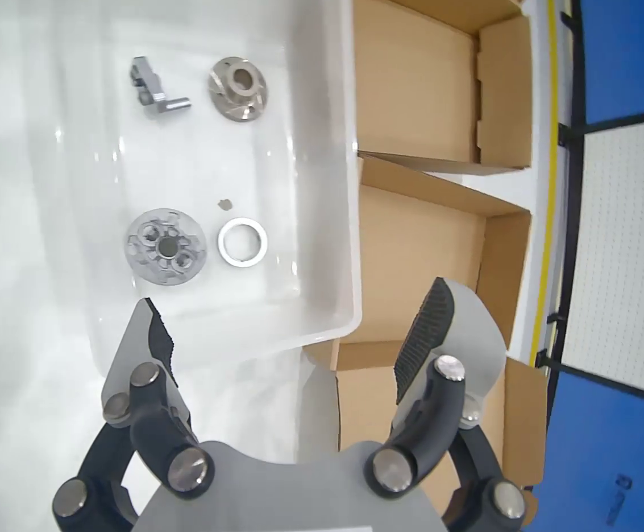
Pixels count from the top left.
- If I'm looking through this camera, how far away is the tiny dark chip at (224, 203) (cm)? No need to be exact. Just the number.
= 27
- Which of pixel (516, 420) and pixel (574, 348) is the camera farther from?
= pixel (574, 348)
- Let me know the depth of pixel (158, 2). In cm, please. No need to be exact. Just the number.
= 22
